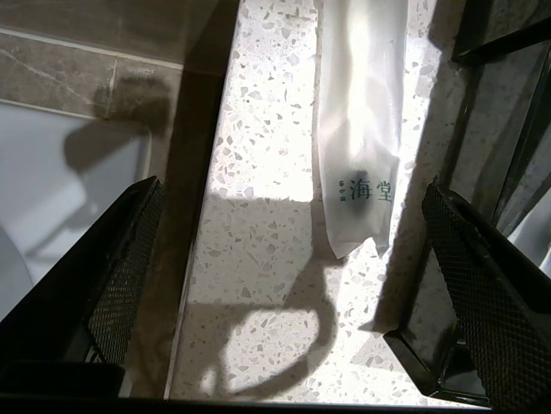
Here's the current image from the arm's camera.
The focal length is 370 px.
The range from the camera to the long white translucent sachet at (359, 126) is 16.9 cm.
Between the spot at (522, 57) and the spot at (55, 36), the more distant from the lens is the spot at (55, 36).
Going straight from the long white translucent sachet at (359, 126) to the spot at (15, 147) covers 37.6 cm.
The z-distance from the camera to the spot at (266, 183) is 17.8 cm.
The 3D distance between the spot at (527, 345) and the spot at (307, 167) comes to 12.1 cm.
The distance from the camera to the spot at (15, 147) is 38.0 cm.
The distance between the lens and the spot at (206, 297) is 18.2 cm.
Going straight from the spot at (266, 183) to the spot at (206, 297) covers 6.3 cm.
